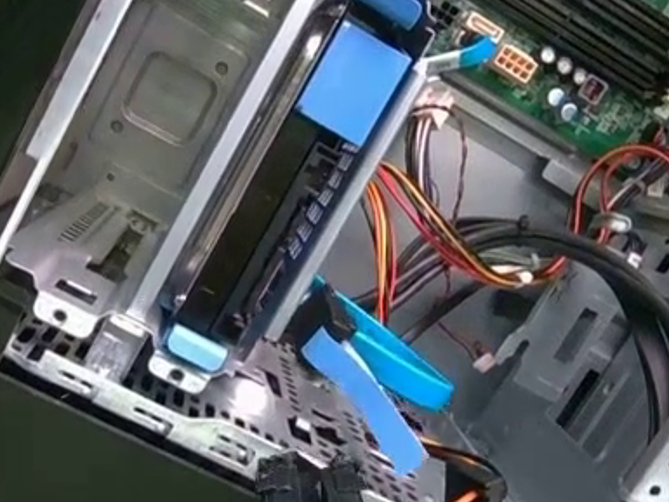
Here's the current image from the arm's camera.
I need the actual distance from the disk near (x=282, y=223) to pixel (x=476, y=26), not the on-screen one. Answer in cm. approximately 17.7 centimetres
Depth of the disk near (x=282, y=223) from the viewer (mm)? approximately 191 millimetres
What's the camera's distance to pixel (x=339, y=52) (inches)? approximately 7.1 inches
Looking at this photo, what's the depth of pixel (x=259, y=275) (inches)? approximately 7.6 inches
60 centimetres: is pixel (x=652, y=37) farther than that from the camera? no
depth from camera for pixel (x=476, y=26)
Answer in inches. approximately 12.5 inches
